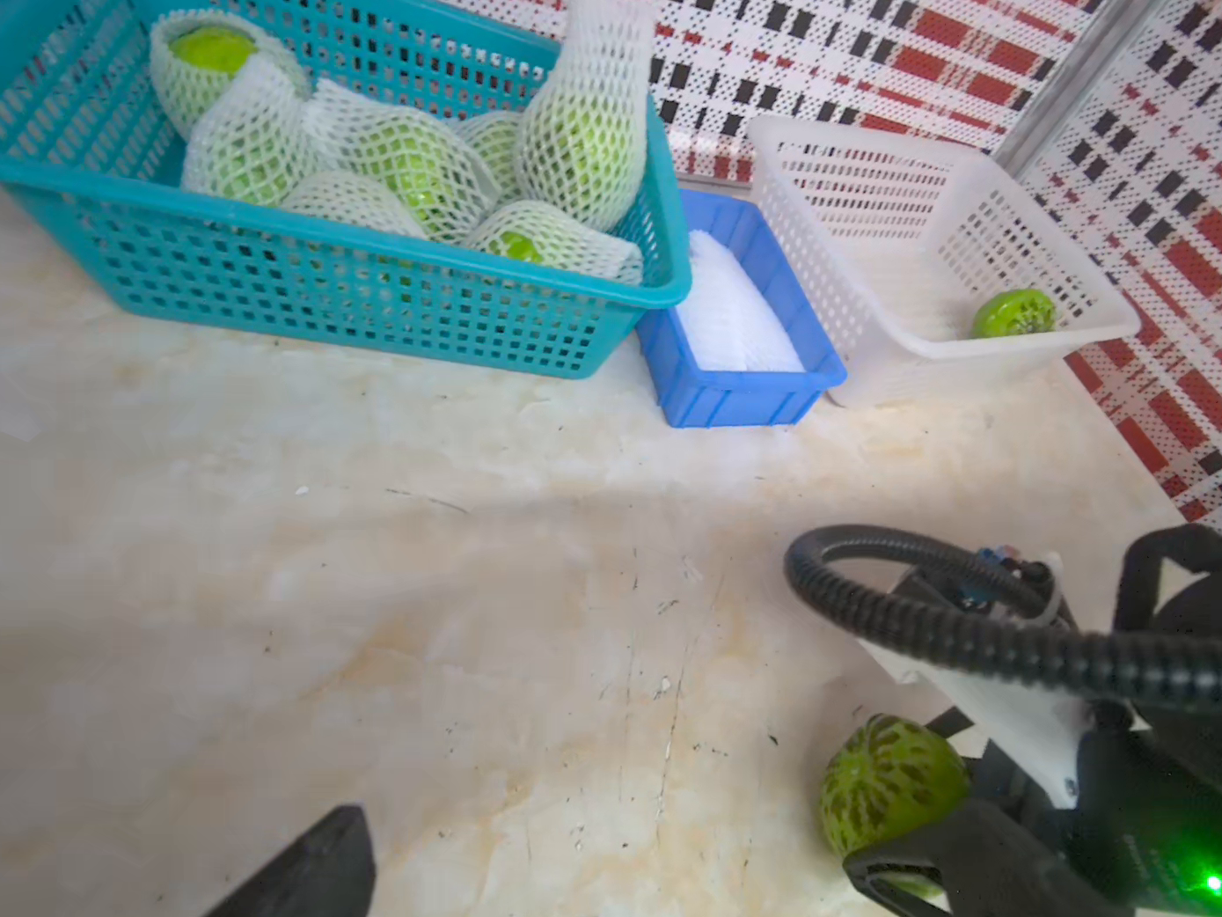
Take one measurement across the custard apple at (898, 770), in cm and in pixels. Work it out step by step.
Real size ≈ 6.9 cm
Opposite edges: (820, 802), (953, 749)
Size in the image = sqrt((953 - 820)^2 + (802 - 749)^2) = 143 px
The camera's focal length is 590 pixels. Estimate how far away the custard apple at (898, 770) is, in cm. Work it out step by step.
Depth = focal length * real size / size in the image = 590 * 6.9 / 143 = 28.5 cm
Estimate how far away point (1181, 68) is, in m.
0.64
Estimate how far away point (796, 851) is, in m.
0.31
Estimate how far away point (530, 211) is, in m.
0.38
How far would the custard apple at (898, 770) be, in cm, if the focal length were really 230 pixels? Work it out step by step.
Depth = focal length * real size / size in the image = 230 * 6.9 / 143 = 11.1 cm
